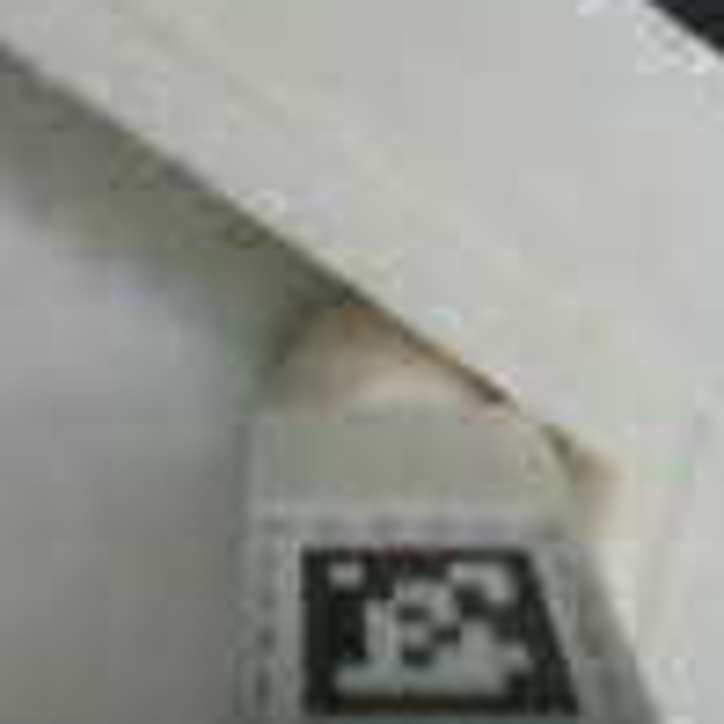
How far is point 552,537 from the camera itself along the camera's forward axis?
0.310 ft

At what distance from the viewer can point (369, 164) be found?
0.386 feet

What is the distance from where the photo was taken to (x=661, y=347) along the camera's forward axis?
0.402 feet

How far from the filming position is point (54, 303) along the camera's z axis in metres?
0.144

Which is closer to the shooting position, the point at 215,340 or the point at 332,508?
the point at 332,508

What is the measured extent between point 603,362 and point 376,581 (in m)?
0.042

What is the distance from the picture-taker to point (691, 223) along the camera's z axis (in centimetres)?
12.1

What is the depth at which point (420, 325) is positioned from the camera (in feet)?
0.396

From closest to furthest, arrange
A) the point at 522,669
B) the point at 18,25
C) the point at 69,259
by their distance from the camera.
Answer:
1. the point at 522,669
2. the point at 18,25
3. the point at 69,259

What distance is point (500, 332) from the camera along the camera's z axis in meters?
0.121

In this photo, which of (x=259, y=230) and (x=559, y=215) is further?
(x=259, y=230)

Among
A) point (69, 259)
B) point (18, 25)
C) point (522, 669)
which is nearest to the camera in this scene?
point (522, 669)

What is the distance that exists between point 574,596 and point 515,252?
36mm

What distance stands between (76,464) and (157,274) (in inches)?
0.69

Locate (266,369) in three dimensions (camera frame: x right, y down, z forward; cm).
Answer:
(-1.2, 0.1, 14.6)

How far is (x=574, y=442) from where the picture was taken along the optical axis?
125 millimetres

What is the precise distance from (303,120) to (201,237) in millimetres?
31

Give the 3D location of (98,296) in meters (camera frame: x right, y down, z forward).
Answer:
(-0.033, -0.005, 0.144)

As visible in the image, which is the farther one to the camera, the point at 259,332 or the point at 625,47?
the point at 259,332

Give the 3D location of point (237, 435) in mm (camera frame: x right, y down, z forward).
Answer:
(-16, 5, 147)

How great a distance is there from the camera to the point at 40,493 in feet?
0.482
